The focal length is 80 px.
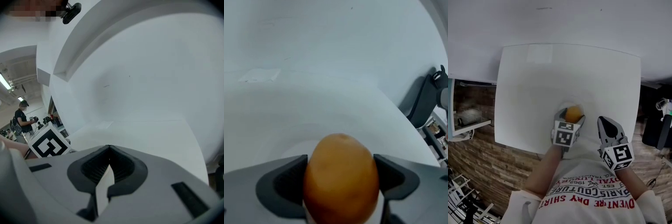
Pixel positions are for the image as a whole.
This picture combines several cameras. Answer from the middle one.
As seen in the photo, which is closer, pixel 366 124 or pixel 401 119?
pixel 366 124

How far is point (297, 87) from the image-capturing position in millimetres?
234

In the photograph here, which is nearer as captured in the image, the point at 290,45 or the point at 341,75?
the point at 290,45

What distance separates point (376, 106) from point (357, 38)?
0.273m

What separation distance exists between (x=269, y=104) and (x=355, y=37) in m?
0.357

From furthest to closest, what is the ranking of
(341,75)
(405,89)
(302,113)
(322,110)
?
(405,89)
(341,75)
(322,110)
(302,113)

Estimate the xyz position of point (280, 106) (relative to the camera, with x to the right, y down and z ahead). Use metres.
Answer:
(-0.122, -0.012, 0.172)

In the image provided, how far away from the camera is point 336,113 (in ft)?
0.674

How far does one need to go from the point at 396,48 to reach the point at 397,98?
15.04 inches

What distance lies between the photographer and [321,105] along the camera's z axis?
0.690 ft

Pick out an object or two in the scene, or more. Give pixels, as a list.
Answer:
- plate [285, 151]

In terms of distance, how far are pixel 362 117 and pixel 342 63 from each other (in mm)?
248

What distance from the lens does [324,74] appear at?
346 mm

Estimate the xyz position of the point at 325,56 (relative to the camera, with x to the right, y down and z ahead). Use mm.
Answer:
(-45, -214, 296)

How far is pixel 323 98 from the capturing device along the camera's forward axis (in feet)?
0.760

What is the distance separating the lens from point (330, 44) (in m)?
0.269

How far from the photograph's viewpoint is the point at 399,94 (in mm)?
533

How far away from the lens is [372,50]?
0.302m
